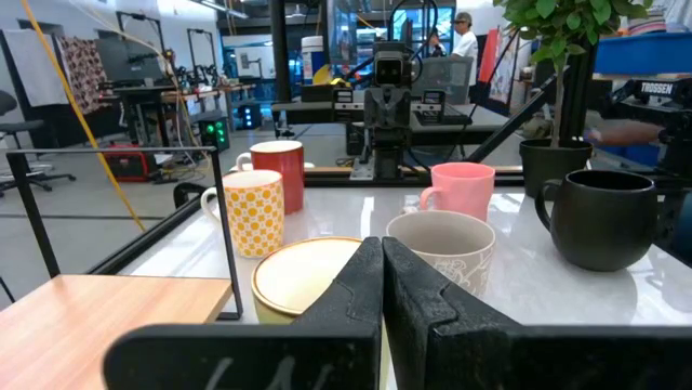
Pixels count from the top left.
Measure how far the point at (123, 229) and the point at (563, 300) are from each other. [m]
2.98
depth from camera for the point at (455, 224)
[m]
0.38
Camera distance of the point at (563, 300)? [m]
0.37
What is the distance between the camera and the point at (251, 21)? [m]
4.53
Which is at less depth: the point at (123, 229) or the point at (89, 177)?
point at (123, 229)
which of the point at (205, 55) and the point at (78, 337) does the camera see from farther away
point at (205, 55)
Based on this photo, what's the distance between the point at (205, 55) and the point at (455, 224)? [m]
4.90
